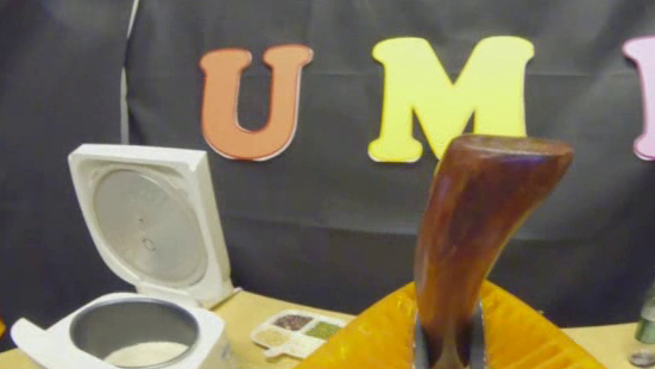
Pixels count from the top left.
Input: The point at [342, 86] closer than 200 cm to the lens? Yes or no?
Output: Yes
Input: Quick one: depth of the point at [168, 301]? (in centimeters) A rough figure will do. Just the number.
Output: 51
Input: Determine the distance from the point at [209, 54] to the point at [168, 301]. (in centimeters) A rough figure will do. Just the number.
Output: 68
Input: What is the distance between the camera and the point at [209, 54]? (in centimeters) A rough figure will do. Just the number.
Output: 90
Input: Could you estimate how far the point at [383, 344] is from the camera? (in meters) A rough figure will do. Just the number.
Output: 0.10
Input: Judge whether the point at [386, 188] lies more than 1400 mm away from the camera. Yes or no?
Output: No
